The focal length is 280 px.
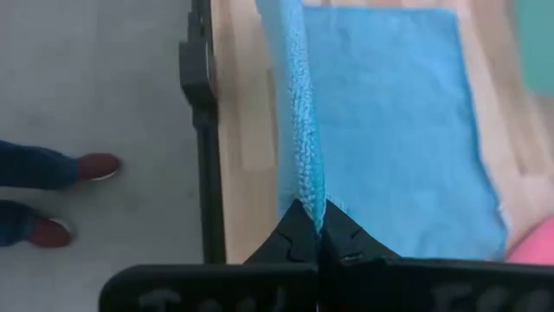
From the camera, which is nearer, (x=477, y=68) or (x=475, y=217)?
(x=475, y=217)

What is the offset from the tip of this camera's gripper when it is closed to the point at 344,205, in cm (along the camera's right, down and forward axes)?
(5.5, 2.9, 16.9)

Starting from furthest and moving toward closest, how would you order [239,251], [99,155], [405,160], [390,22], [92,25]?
[92,25]
[99,155]
[390,22]
[405,160]
[239,251]

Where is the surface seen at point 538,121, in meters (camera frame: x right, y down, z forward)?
(0.296, -0.041, 0.317)

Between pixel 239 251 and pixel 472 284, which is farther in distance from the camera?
pixel 239 251

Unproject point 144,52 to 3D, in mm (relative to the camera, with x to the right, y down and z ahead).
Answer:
(-551, -434, 1153)

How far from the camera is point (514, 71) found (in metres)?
0.33

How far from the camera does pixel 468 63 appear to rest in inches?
12.83

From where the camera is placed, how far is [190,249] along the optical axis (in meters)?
1.00

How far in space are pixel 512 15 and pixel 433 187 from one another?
0.822ft

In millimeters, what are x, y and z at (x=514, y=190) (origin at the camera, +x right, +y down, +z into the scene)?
(252, 35, 297)

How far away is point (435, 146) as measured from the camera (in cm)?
30.0

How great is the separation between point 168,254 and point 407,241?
92.4 cm

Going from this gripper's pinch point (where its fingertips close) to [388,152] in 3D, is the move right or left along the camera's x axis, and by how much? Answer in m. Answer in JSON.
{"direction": "right", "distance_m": 0.104}

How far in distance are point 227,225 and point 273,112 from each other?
12.2cm

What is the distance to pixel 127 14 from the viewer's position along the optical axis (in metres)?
1.19

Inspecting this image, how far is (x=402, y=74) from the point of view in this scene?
315 millimetres

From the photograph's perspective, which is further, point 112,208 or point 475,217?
point 112,208

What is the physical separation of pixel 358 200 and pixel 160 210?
3.008 feet

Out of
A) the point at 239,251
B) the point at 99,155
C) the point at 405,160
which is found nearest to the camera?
the point at 239,251

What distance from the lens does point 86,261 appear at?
97.2 cm

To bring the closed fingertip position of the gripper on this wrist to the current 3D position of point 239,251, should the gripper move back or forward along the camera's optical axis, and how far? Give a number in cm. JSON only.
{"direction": "forward", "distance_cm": 15.2}

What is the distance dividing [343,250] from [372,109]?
10.40 inches

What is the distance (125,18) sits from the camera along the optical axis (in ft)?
3.88

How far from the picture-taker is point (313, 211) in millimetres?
89

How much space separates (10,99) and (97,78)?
32.2cm

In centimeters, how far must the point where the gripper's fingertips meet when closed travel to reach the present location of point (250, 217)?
16.9
